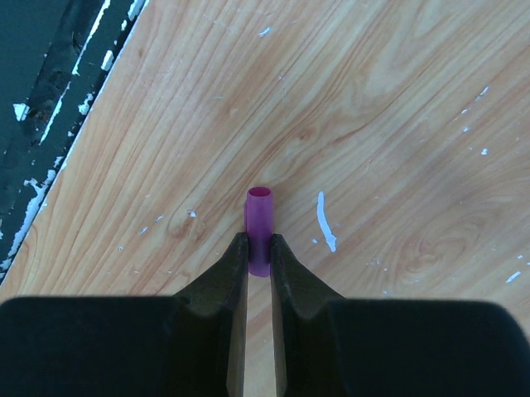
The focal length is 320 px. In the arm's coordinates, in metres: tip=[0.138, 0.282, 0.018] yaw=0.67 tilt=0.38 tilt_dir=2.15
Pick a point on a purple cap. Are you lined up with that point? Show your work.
Purple cap: pixel (258, 204)
Where the gripper would land: (248, 233)
Error right in the picture ~ 0.005 m
Error up in the picture ~ 0.022 m
Picture right, in the arm's axes = (cos(yaw), sin(yaw)) = (cos(0.67), sin(0.67)) = (0.784, 0.621)
Picture up, in the arm's axes = (-sin(yaw), cos(yaw)) = (-0.621, 0.784)
Move = error right * picture right + error up * picture up = 0.005 * (0.784, 0.621) + 0.022 * (-0.621, 0.784) = (-0.010, 0.020) m
Target = tip + move = (0.138, 0.282) + (-0.010, 0.020) = (0.128, 0.302) m
Distance to move = sqrt((-0.010)**2 + 0.020**2) = 0.022 m
Lined up (within 0.02 m)? 0.022 >= 0.02, so no
